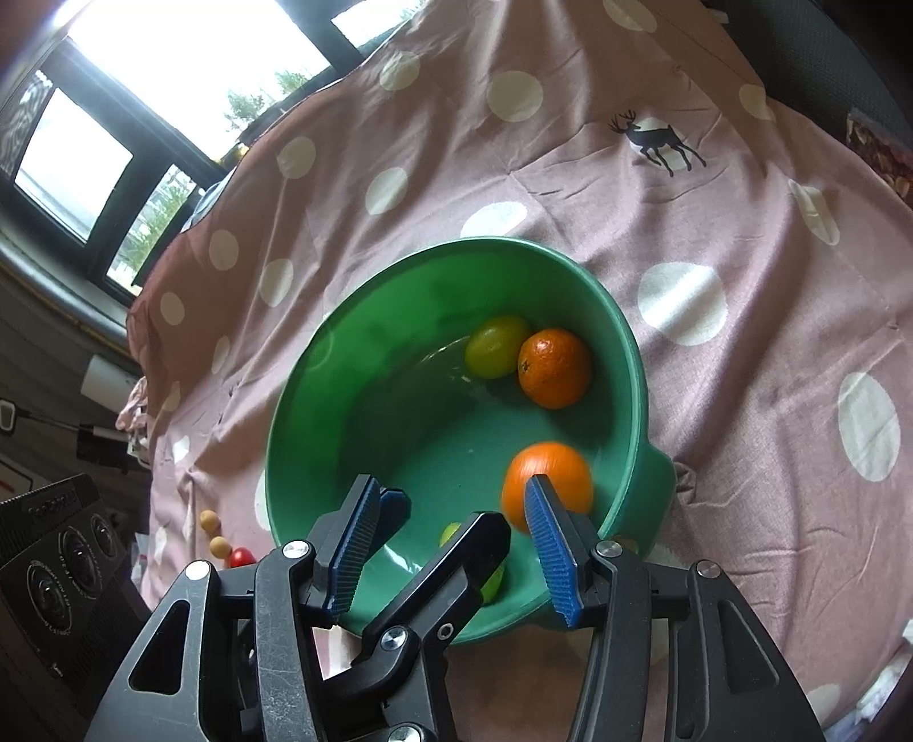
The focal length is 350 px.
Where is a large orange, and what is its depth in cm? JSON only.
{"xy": [556, 362], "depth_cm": 17.1}
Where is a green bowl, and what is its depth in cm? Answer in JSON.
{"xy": [378, 398], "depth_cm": 24.8}
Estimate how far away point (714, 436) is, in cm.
14.3
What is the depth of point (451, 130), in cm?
33.7
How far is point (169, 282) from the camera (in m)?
0.476
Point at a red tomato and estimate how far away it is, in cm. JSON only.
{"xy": [239, 557], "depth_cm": 26.1}
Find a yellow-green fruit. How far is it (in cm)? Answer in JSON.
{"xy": [492, 349], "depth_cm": 20.4}
